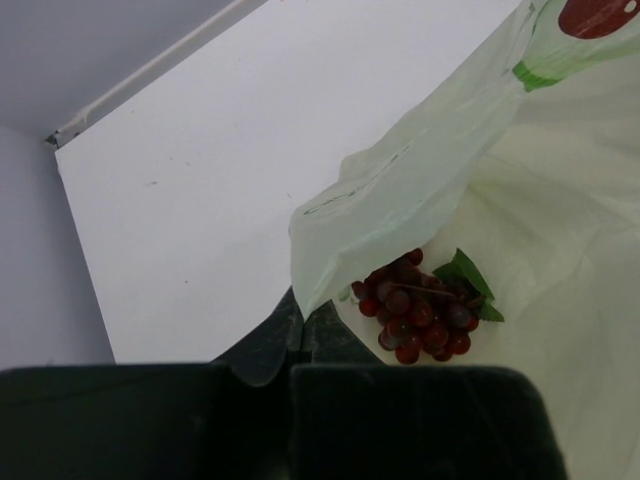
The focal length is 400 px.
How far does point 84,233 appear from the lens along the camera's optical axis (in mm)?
526

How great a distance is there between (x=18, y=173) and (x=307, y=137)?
39.8cm

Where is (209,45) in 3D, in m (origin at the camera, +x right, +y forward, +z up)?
(-0.143, 0.517, 0.252)

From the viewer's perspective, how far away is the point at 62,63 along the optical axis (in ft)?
1.689

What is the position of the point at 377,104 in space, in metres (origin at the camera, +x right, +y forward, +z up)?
(0.062, 0.427, 0.145)

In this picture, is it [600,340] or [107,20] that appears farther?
[107,20]

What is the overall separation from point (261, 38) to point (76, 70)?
10.07 inches

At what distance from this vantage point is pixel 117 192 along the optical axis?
0.521 metres

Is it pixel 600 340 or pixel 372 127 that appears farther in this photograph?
pixel 372 127

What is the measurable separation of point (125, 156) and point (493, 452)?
1.906ft

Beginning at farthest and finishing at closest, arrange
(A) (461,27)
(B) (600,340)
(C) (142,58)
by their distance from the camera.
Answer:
(C) (142,58) > (A) (461,27) > (B) (600,340)

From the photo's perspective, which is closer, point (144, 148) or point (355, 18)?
point (355, 18)

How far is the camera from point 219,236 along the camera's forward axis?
46.0 cm

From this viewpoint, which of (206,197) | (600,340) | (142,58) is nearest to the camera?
(600,340)

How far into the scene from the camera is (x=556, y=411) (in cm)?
32.6

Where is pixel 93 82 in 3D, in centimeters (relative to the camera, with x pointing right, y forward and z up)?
(-31.7, 55.9, 22.1)

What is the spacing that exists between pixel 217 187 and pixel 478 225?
292mm

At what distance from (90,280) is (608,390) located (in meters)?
0.573

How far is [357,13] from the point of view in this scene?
1.494 ft

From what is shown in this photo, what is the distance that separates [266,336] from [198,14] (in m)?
0.563

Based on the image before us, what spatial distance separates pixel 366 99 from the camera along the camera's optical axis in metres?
0.433

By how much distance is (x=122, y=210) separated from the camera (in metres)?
0.513

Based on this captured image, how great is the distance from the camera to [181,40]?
21.55 inches
